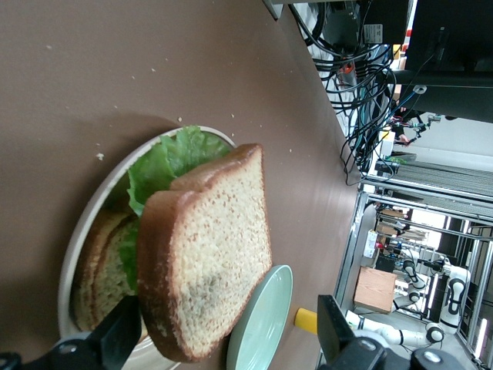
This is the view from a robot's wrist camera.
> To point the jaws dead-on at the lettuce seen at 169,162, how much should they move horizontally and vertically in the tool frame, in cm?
Move the gripper 4.0 centimeters left and 7.6 centimeters up.
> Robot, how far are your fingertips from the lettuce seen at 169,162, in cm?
9.2 centimeters in a straight line.
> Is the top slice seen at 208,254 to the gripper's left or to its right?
It's left for the top slice seen at 208,254.
